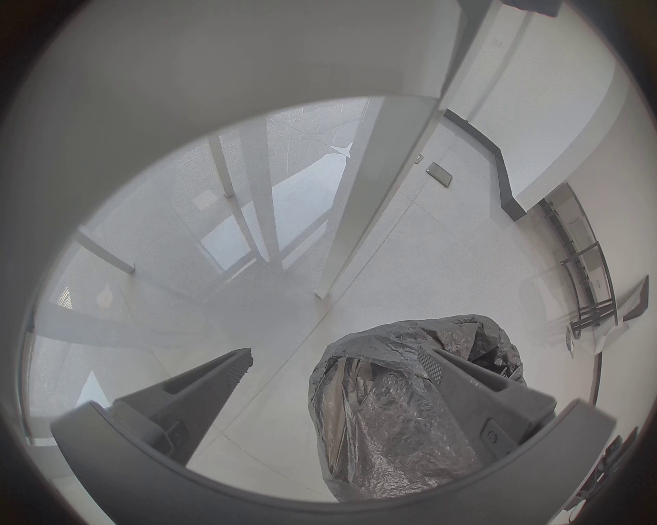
[request] From this vantage point, how far off is the spot at [278, 369]? (Unit: cm)
[reply] approx. 29.3 centimetres
[request] Tell me how far it is between the spot at [278, 369] and the spot at [332, 183]. (Unit: cm)
[reply] approx. 49.7 centimetres
[request] Range to the spot at [273, 206]? (Unit: cm)
[reply] approx. 43.0 centimetres
[request] Quick one: how much further out is the spot at [332, 183] than the spot at [356, 219]? (Unit: cm)
[reply] approx. 36.7 centimetres
[request] Guess how far the spot at [353, 136] is from the lens. (Unit: cm)
[reply] approx. 65.1 centimetres
[request] camera to the spot at [206, 297] distance pls
(Unit: cm)
[reply] approx. 31.6 centimetres
[request] How far is the spot at [176, 362] from where the picture was taken? (Unit: cm)
[reply] approx. 25.2 centimetres
